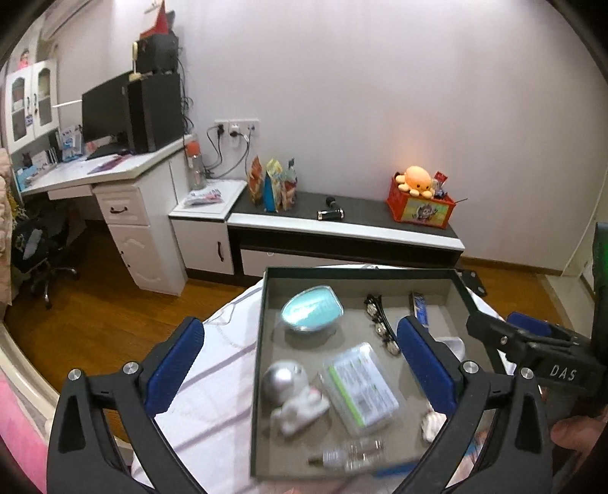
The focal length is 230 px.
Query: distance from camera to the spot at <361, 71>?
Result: Approximately 839 mm
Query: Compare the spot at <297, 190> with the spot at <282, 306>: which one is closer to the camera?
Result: The spot at <282, 306>
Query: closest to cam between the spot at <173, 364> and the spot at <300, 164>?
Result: The spot at <173, 364>
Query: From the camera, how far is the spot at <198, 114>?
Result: Approximately 1022 mm
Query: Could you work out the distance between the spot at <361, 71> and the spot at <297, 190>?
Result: Approximately 736 mm
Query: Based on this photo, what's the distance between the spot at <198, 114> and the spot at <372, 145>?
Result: Approximately 938 mm
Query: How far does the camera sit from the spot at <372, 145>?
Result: Approximately 1075 mm
